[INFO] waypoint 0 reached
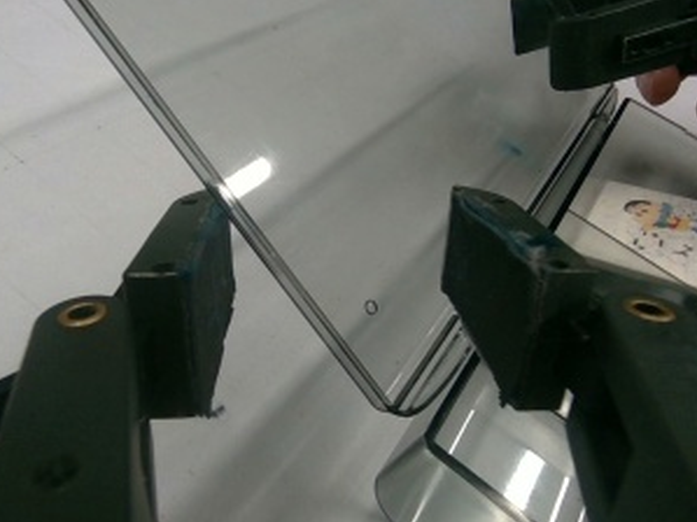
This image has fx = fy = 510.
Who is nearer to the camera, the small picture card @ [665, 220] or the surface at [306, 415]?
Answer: The surface at [306, 415]
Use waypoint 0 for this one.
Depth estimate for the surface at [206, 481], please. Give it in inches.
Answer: 4.8 inches
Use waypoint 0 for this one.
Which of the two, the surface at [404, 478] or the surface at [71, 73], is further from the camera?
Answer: The surface at [71, 73]
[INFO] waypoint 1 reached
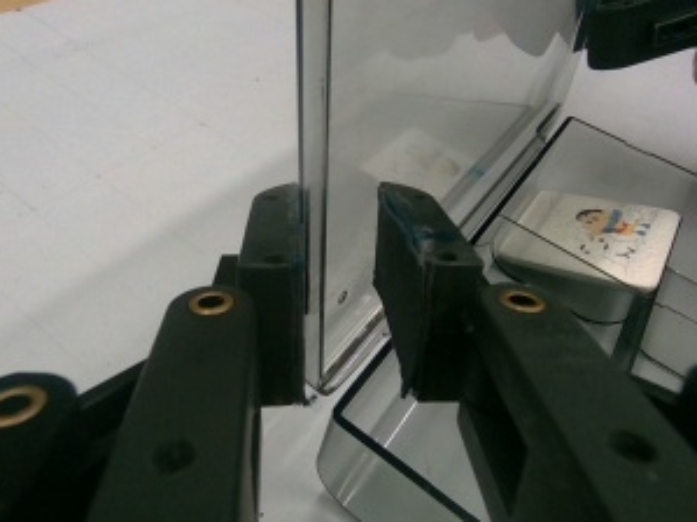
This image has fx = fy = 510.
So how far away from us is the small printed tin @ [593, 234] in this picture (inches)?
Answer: 8.5 inches
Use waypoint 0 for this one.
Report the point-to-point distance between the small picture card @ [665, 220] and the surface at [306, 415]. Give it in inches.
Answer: 6.3 inches
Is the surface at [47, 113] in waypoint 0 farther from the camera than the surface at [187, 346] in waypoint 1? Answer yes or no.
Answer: Yes
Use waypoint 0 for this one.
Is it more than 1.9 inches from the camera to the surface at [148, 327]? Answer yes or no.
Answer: Yes
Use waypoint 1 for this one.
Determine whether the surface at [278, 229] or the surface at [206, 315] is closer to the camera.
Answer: The surface at [206, 315]
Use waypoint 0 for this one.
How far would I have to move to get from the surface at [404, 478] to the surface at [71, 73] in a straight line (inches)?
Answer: 7.5 inches
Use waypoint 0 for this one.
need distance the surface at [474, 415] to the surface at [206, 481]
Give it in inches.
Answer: 3.2 inches
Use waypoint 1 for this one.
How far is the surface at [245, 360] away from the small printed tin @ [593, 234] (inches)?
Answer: 7.5 inches
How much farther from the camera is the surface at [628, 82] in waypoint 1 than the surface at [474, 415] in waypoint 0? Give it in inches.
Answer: 8.4 inches
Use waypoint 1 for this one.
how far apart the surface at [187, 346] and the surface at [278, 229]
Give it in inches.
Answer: 1.3 inches
